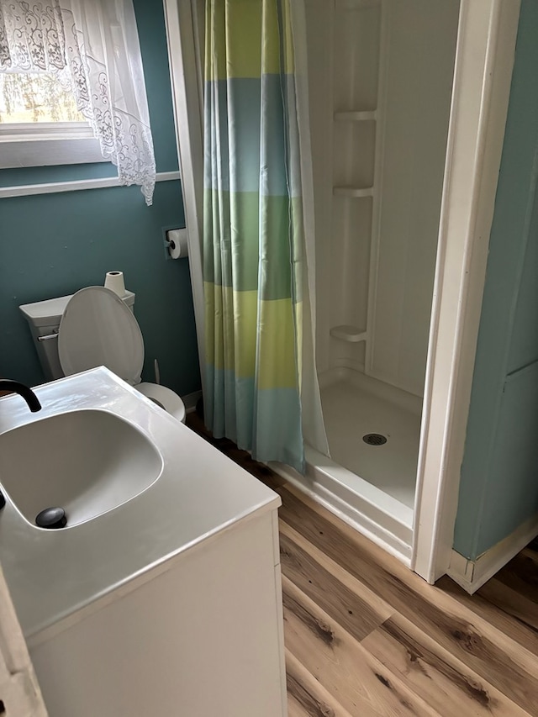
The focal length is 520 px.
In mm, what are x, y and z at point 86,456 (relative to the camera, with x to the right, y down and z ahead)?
(-389, 208, 1117)

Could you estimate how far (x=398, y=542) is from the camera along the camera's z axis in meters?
1.74

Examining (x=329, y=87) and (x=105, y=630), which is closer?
(x=105, y=630)

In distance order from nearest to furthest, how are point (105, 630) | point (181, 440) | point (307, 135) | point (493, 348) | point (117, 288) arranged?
point (105, 630), point (181, 440), point (493, 348), point (307, 135), point (117, 288)

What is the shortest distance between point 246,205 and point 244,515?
1.28 meters

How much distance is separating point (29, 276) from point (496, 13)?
1705 mm

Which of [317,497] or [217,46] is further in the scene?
[317,497]

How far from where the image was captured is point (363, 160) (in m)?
2.38

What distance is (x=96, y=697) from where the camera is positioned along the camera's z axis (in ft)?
2.37

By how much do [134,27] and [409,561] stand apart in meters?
2.12

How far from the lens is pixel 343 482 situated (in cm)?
190

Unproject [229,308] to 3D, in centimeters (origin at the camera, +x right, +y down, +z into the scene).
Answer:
(-15, -19, 204)

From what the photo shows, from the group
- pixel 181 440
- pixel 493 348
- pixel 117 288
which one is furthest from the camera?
pixel 117 288

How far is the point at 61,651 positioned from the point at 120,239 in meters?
1.79

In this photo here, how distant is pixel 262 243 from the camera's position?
1780 millimetres

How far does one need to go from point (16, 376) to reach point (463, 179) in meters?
1.74

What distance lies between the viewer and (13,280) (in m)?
1.97

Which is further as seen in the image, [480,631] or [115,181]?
[115,181]

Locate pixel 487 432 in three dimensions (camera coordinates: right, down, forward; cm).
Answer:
(61, 21, 146)

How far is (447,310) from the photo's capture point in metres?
1.34

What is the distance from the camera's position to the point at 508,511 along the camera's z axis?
5.42ft

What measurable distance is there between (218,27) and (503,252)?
3.77 ft

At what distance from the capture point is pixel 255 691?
0.96 metres
